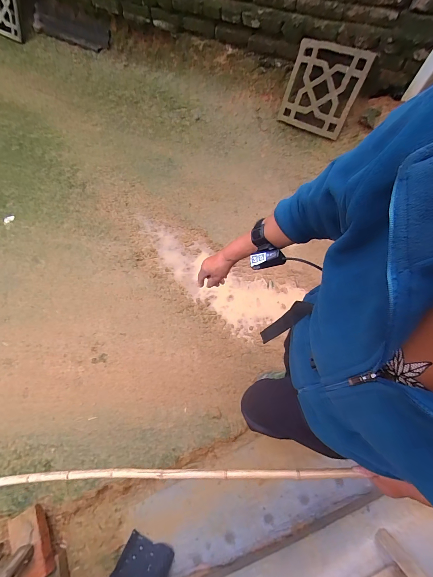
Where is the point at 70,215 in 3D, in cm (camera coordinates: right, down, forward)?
(-84.7, -42.4, 159.2)

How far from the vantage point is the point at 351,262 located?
0.283 meters

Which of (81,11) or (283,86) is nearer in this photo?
(283,86)

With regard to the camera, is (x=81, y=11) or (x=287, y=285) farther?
(x=81, y=11)

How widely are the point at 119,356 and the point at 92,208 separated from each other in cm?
89.0

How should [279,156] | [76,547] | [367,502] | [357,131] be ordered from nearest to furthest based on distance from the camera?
[367,502] < [76,547] < [357,131] < [279,156]

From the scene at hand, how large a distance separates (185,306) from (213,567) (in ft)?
3.423

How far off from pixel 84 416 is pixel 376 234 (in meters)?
1.345

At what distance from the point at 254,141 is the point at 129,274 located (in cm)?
104.1

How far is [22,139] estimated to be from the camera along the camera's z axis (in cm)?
173.4

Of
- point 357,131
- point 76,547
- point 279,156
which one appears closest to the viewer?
point 76,547

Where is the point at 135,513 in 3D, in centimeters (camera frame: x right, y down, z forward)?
(-33.2, 92.2, 112.3)

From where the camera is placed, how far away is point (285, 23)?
125.9cm

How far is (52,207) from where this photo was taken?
1.590m

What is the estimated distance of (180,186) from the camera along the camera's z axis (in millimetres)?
1622

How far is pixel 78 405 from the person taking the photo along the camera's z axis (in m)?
1.218

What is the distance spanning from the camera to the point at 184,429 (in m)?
1.180

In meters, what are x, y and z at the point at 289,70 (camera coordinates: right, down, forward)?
(0.372, -1.106, 1.391)

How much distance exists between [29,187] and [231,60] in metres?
1.360

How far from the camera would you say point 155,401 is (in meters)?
1.224

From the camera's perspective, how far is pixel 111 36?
1.650 meters

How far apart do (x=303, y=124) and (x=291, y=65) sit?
0.271 metres

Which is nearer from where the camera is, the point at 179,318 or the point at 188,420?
the point at 188,420
